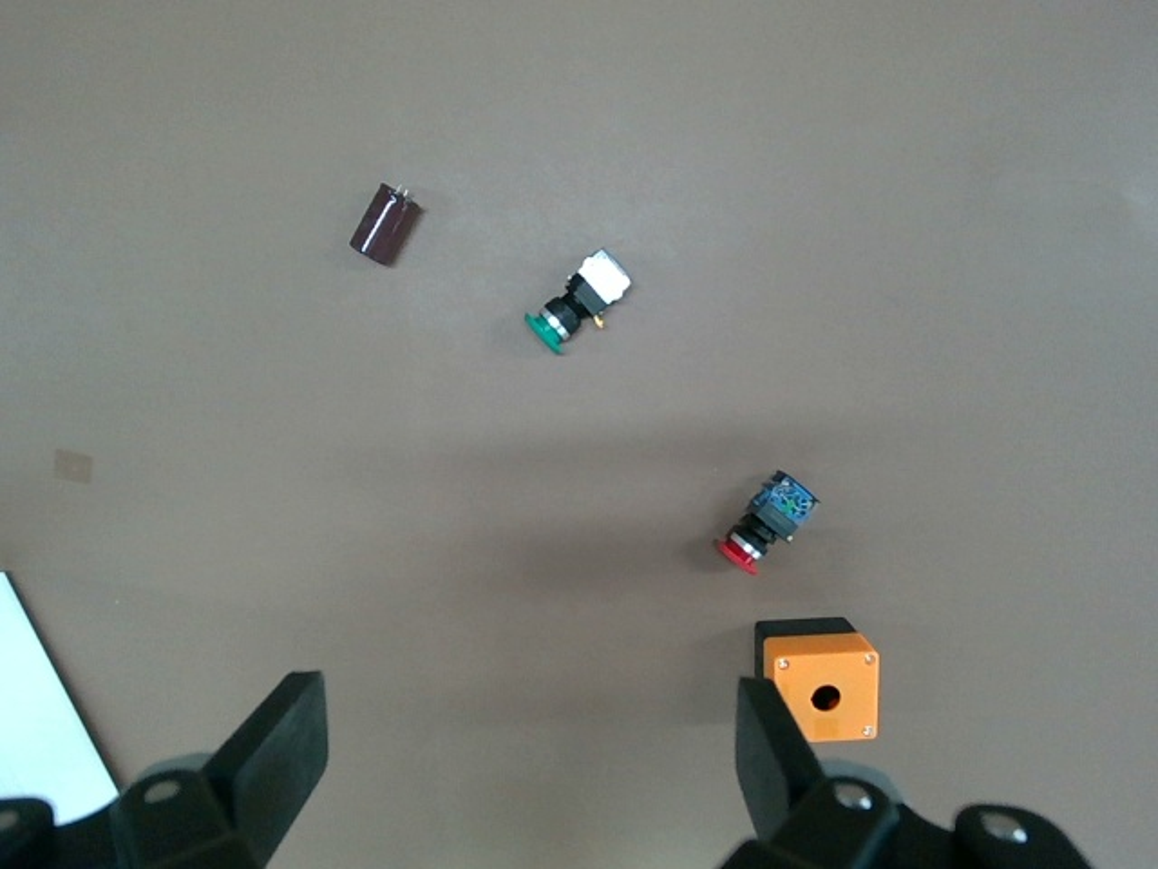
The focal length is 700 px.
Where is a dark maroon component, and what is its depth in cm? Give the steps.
Pixel: (391, 216)
Opposite edges: (369, 255), (405, 191)
Apparent size = √((405 - 369)² + (255 - 191)²) = 73 px
Actual size ≈ 5.3 cm
Distance from the camera = focal length × actual size / apparent size = 700 × 5.3 / 73 = 50.8 cm
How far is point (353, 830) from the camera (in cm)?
60.6
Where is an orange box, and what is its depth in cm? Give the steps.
Pixel: (822, 665)
Opposite edges: (818, 620), (818, 741)
Apparent size = 741 - 620 = 121 px
Actual size ≈ 9.0 cm
Distance from the camera = focal length × actual size / apparent size = 700 × 9.0 / 121 = 52.1 cm
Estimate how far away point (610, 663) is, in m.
0.579
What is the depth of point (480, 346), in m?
0.537
